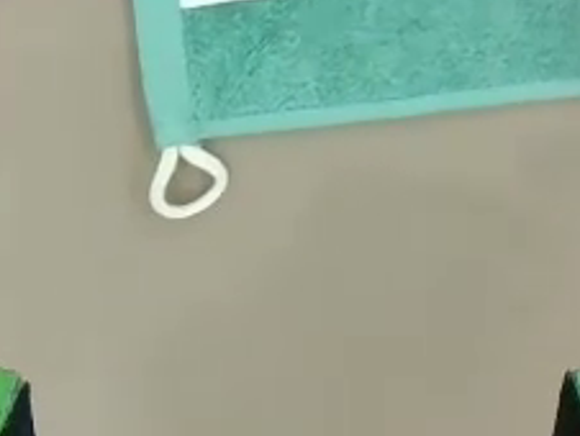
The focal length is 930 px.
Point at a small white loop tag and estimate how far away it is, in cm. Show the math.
Position in the image: (173, 157)
Endpoints: (152, 183), (227, 183)
Apparent span = 227 - 152 = 75 px
True span ≈ 2.8 cm
Depth = focal length × true span / apparent span = 930 × 2.8 / 75 = 34.7 cm
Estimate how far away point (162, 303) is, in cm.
36.3
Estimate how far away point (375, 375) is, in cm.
38.1
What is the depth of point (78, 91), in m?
0.335
